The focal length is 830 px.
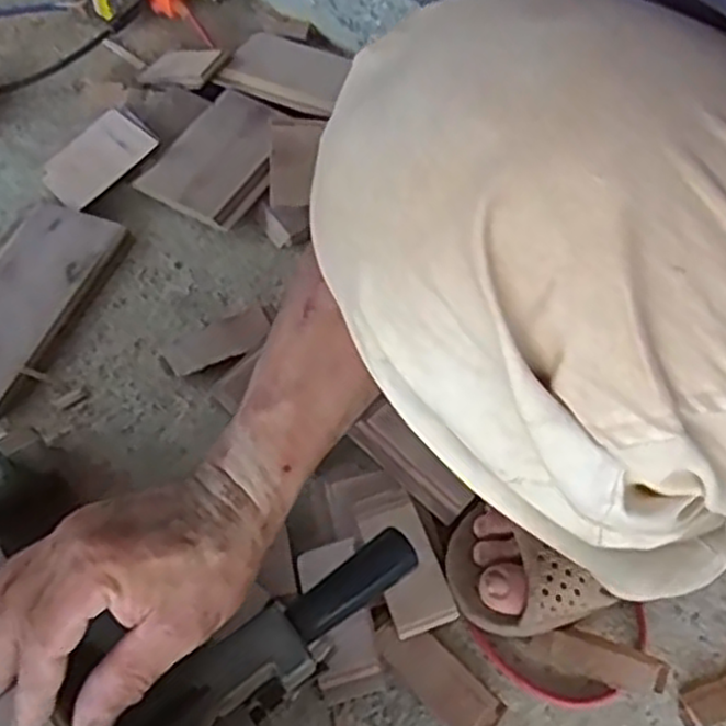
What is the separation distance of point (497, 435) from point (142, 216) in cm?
54.7

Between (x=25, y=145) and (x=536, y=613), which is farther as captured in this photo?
(x=25, y=145)

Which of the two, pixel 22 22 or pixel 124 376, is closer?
pixel 124 376

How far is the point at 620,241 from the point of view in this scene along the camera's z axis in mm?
208

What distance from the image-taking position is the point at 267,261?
734 millimetres

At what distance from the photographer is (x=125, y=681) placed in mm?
395

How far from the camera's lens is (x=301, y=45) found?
0.851 m

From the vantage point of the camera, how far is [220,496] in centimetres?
41.8

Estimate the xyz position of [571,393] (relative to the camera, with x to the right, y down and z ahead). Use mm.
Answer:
(61, 9, 237)

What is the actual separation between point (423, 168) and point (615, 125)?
0.051m

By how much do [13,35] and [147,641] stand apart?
2.435ft

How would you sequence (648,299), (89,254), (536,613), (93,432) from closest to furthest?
(648,299) < (536,613) < (93,432) < (89,254)

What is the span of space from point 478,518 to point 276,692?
185 millimetres

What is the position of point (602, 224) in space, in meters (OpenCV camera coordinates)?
(0.061, -0.036, 0.207)

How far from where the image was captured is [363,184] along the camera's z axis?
0.235 metres

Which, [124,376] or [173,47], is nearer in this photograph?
[124,376]

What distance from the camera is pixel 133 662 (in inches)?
15.52

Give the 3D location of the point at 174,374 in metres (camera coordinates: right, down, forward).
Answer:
(-0.147, 0.009, 0.666)

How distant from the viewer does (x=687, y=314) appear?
0.734 feet

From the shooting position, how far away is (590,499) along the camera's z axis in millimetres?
264

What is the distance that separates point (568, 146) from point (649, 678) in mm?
416

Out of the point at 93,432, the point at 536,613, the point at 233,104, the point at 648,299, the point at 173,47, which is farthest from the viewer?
the point at 173,47

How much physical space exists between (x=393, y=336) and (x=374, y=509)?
34.5 centimetres
